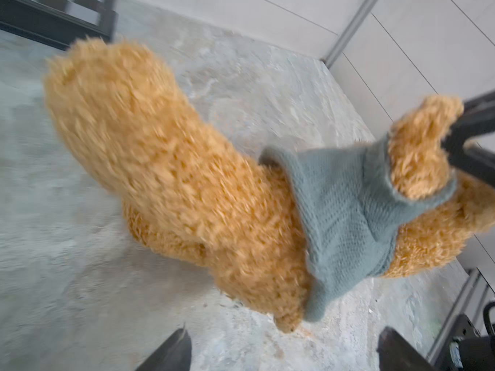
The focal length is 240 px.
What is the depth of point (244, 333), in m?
0.256
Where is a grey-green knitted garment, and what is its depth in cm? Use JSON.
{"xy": [352, 207], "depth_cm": 13.7}
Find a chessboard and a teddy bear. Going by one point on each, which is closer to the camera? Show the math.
Chessboard: at (52, 5), depth ≈ 28.3 cm
Teddy bear: at (294, 225), depth ≈ 14.2 cm
Comparison: 14.2 < 28.3
Answer: teddy bear
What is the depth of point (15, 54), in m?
0.271
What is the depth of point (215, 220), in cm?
12.6
